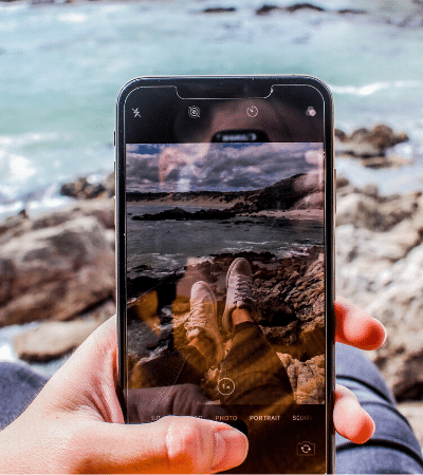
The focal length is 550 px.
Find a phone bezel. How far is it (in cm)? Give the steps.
Position in the image: (328, 214)
Edge pixels: (191, 78), (328, 471)
Apparent size = sqrt((328 - 191)^2 + (471 - 78)^2) = 416 px
Physical size: about 13.4 cm
Distance from the camera = focal length * physical size / apparent size = 550 * 13.4 / 416 = 17.7 cm
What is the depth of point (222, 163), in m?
0.176
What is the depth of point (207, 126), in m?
0.177
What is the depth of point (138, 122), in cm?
17.7
